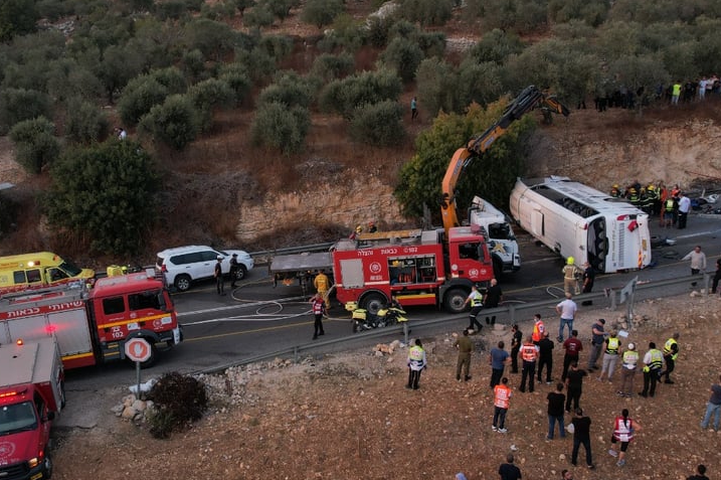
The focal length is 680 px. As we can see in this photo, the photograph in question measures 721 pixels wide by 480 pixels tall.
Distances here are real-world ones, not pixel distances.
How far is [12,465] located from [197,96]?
24722mm

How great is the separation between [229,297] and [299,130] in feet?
34.5

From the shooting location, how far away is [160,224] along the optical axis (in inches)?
1170

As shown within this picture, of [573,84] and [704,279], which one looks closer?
[704,279]

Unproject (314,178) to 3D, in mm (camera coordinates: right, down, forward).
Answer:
(-2228, -2892, 32016)

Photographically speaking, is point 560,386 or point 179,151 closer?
point 560,386

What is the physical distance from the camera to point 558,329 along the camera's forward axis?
19.5 m

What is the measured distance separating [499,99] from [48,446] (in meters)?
26.1

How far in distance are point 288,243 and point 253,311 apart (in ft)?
25.3

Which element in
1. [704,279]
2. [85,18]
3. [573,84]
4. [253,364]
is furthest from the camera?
[85,18]

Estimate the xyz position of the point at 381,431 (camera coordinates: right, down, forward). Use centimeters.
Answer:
(43, 421, 1514)

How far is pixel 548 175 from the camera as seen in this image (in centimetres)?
3364

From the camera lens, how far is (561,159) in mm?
34247

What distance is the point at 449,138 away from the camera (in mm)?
29124

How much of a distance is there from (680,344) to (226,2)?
51494 mm

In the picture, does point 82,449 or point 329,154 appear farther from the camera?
point 329,154

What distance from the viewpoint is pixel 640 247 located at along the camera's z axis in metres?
23.8

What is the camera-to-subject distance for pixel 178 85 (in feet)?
120

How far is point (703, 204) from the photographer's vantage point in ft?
104

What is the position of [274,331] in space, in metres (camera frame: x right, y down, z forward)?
(-2.75, 2.88, 21.30)

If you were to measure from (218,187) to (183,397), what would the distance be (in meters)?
16.7

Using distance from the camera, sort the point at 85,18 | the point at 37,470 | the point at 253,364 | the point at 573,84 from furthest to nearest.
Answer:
the point at 85,18 → the point at 573,84 → the point at 253,364 → the point at 37,470

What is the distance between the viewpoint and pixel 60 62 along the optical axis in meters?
39.9
